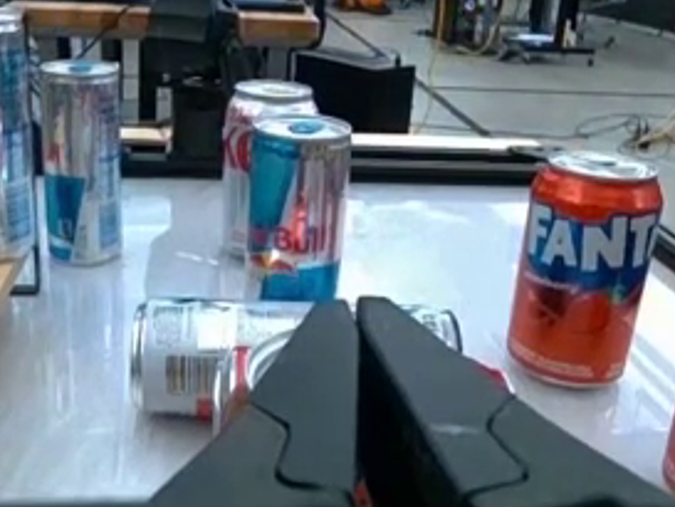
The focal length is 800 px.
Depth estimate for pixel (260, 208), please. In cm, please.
About 43.6 centimeters.

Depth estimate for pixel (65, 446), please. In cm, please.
About 35.8 centimeters.

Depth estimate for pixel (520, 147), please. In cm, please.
About 90.4 centimeters.

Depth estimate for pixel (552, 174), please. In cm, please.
About 43.4 centimeters.

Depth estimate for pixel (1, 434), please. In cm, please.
About 36.2 centimeters.

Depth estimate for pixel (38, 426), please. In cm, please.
About 37.0 centimeters.

